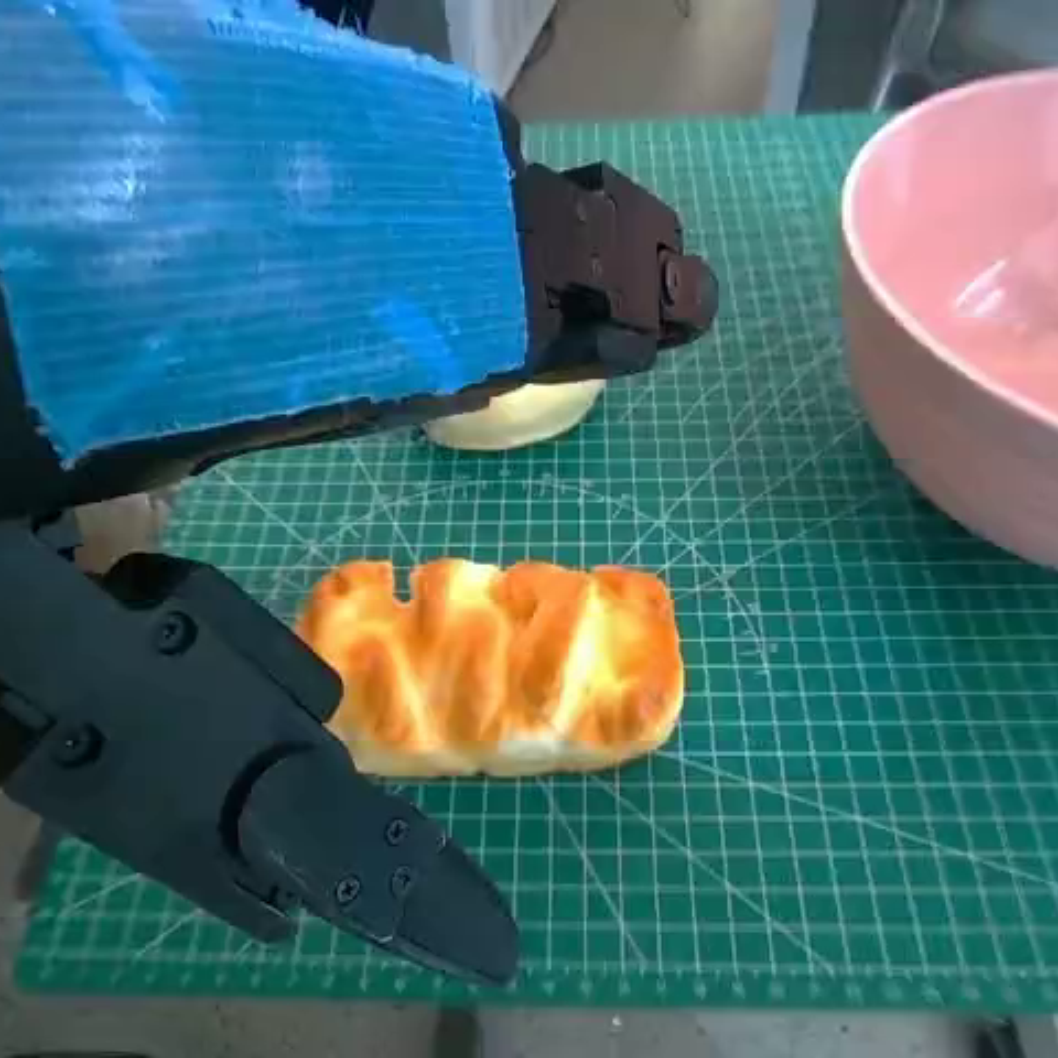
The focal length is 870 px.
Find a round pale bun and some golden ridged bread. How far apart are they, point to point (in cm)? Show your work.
Round pale bun: pixel (512, 413), depth ~ 31.1 cm
Golden ridged bread: pixel (494, 662), depth ~ 23.1 cm
Difference across the image ~ 7.8 cm
Depth difference = 31.1 - 23.1 = 8.0 cm
Straight-line distance = sqrt(difference across the image**2 + depth difference**2) = sqrt(7.8**2 + 8.0**2) = 11.2 cm
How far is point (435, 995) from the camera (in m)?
0.220
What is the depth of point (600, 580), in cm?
24.9
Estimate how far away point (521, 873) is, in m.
0.239
